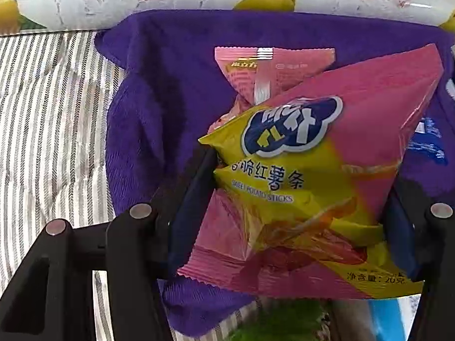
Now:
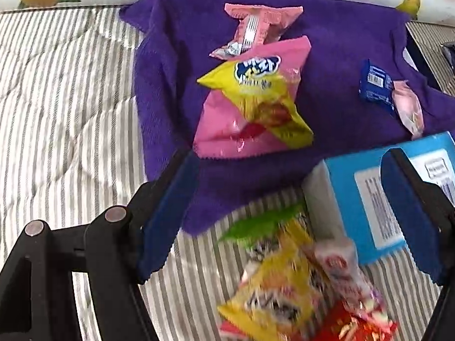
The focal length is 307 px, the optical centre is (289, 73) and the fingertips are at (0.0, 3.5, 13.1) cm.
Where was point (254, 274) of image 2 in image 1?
out of view
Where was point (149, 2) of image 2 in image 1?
[128, 29]
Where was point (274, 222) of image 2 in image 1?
out of view
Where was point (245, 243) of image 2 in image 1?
out of view
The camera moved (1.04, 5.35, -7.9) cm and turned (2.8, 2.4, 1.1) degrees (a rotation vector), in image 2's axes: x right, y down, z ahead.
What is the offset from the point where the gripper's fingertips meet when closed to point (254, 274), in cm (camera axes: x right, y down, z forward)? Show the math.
Match in image 1: out of view, so can't triangulate
Depth by eye ≈ 17.2 cm
Right of the camera ≈ -2.4 cm
Down from the camera ≈ 13.5 cm
From the fingertips = (right, down, depth) − fingertips = (-2.4, 13.5, 17.2) − (0.0, 3.5, 13.1) = (-2.4, 10.0, 4.1) cm
Between the fingers? no
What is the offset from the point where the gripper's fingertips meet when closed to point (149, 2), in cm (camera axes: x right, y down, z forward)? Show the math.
Match in image 1: (128, 29)
Lens distortion: too large to triangulate
Depth by eye ≈ 28.8 cm
Right of the camera ≈ -14.5 cm
Down from the camera ≈ -7.4 cm
From the fingertips = (right, down, depth) − fingertips = (-14.5, -7.4, 28.8) − (0.0, 3.5, 13.1) = (-14.5, -10.9, 15.7) cm
Between the fingers? no
